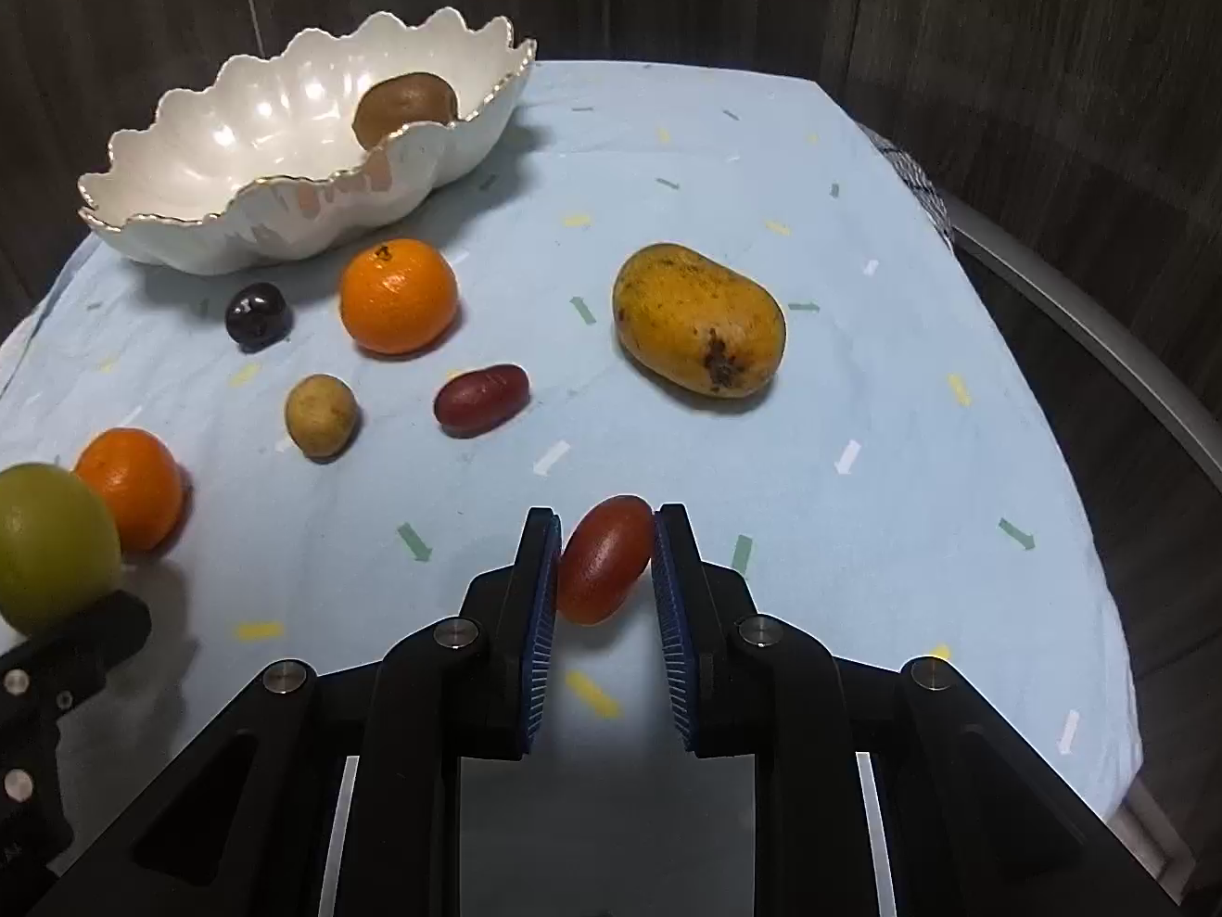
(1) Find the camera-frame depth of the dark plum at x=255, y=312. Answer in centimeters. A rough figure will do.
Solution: Somewhere near 21 cm.
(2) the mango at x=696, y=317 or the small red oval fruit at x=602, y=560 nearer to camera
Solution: It looks like the small red oval fruit is nearer.
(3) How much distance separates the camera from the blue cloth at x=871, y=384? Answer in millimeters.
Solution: I'd say 195 mm.
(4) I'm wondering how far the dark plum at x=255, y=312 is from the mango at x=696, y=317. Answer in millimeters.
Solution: My estimate is 178 mm.
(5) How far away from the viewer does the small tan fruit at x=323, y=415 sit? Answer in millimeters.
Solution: 169 mm, roughly.
